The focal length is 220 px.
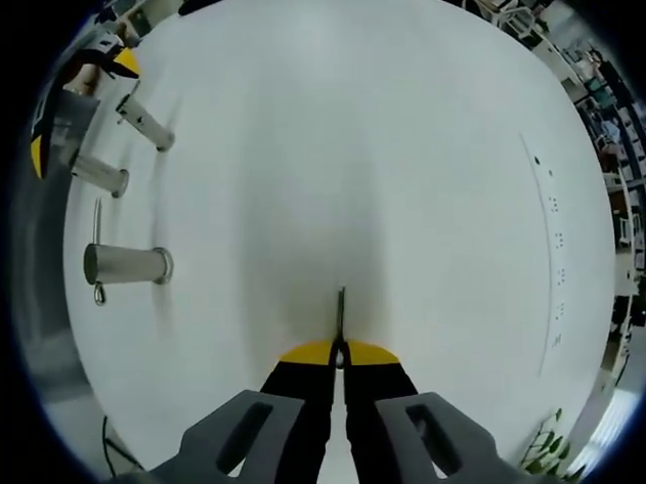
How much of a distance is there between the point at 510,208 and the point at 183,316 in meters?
0.271

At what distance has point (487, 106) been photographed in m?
0.147

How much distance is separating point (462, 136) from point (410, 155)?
63mm

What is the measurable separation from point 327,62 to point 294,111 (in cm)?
6.7

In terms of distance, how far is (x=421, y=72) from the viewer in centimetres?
14.6

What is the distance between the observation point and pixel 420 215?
131 mm

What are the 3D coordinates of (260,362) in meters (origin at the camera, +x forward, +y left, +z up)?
(0.119, 0.041, -0.076)

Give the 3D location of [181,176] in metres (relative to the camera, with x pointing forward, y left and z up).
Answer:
(0.129, 0.103, 0.048)

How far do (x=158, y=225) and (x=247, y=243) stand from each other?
0.250ft

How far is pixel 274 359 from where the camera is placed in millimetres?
120

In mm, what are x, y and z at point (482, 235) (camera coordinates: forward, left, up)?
(132, -120, 5)

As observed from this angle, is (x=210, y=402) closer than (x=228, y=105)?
Yes

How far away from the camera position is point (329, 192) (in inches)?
5.14

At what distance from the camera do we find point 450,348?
123 millimetres

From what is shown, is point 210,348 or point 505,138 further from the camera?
point 505,138

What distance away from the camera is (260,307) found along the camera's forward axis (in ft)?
0.403

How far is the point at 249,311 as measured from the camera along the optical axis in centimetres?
12.2

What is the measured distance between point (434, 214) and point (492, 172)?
0.083 m

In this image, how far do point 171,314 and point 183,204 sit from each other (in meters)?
0.078

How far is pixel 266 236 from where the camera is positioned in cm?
12.7
